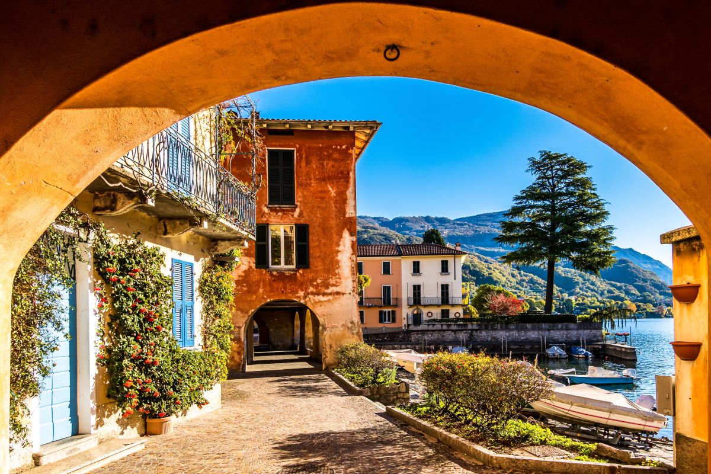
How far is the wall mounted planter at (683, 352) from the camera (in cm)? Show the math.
Opposite edges: (669, 343), (702, 344)
True size ≈ 38.2 cm
Size in pixels = √((702 - 669)² + (344 - 343)²) = 33 px
Focal length ≈ 530 px
Distance = focal length · true size / size in pixels = 530 · 38.2 / 33 = 613.5 cm
